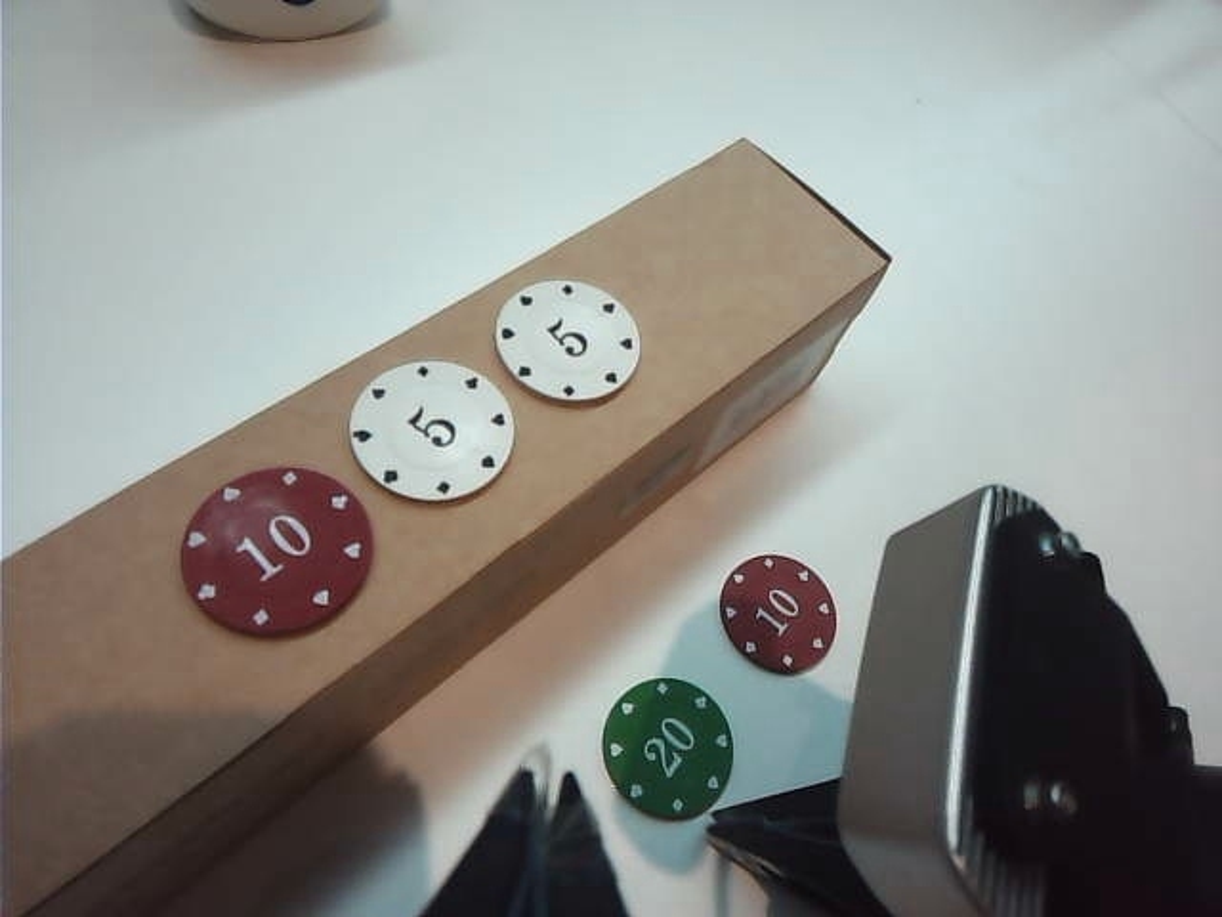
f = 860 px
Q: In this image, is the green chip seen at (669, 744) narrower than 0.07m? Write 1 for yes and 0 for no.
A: 1
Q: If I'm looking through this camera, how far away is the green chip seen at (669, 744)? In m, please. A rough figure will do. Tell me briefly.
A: The depth is 0.25m.
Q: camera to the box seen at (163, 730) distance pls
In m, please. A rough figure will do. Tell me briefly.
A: Maybe 0.17m.
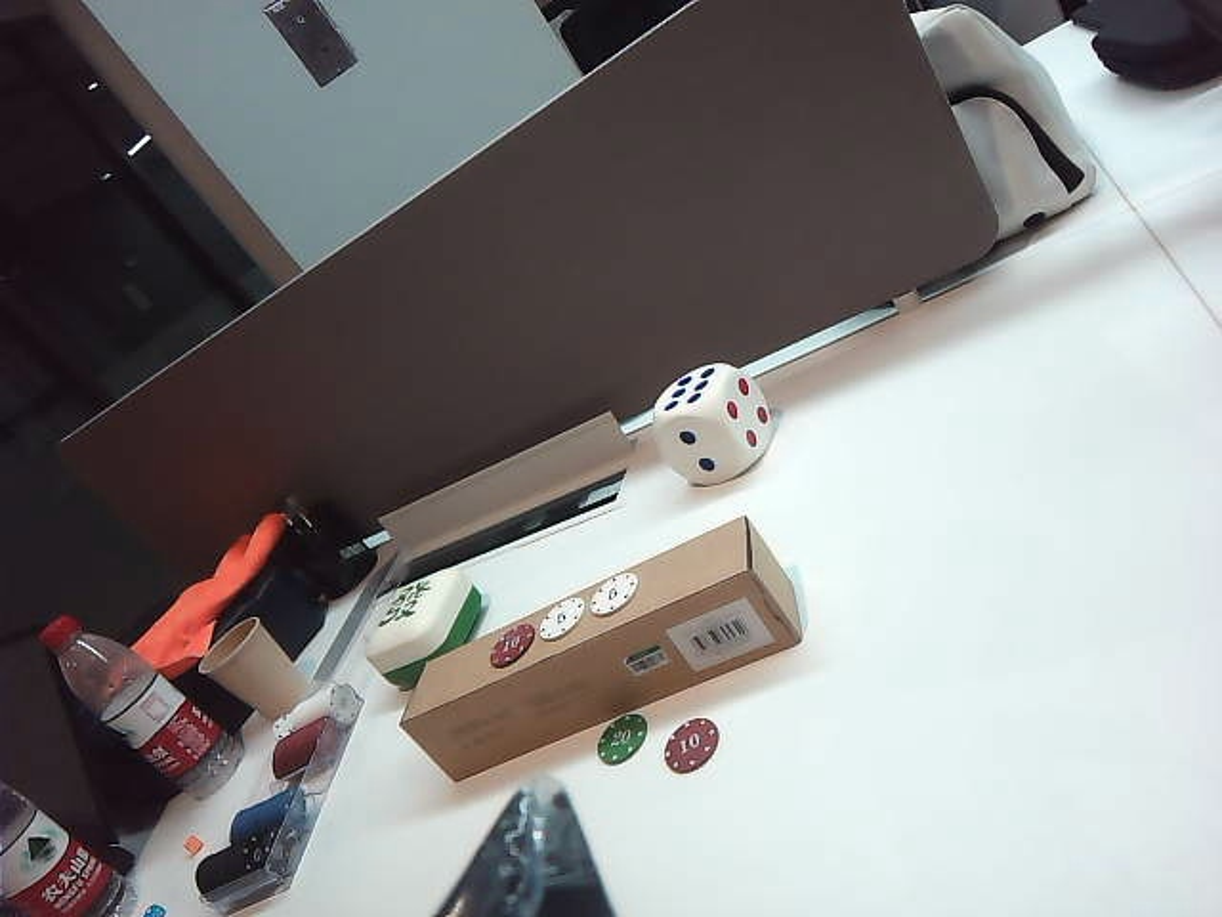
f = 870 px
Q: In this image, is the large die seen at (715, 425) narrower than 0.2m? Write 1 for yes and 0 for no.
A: 1
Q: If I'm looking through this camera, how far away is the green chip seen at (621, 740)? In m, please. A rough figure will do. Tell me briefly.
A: The depth is 0.59m.
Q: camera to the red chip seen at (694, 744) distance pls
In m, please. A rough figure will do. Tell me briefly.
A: Maybe 0.54m.
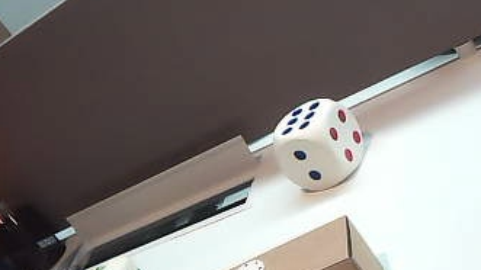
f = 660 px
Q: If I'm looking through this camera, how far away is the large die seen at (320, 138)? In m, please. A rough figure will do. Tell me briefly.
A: The depth is 0.75m.
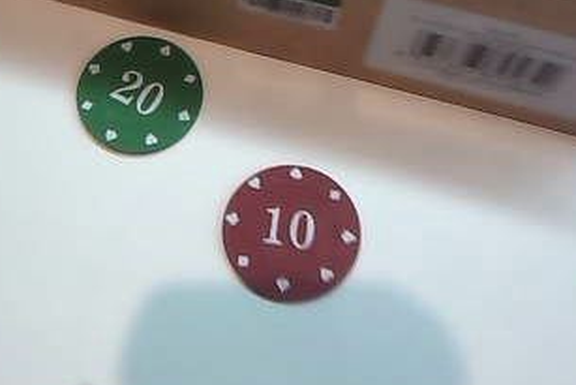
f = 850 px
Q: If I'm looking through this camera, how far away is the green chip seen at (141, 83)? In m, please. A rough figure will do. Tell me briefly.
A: The depth is 0.26m.
